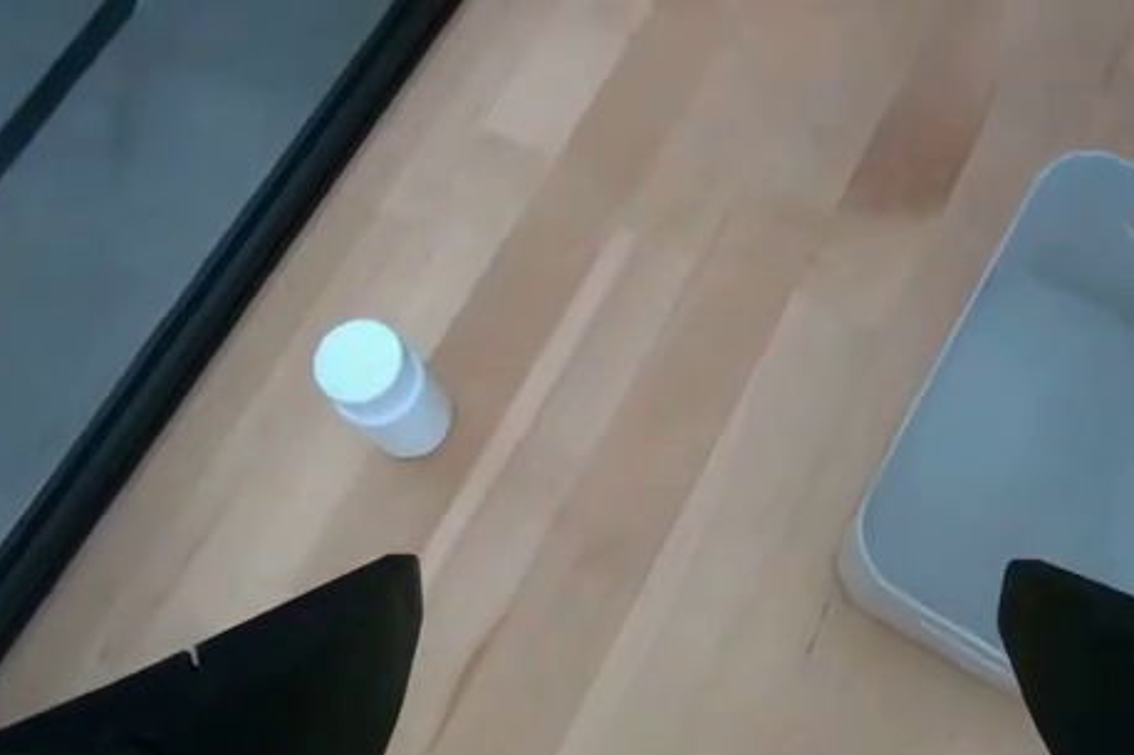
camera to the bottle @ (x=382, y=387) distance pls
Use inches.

12.4 in

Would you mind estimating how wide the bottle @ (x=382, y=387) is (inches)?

1.5 in

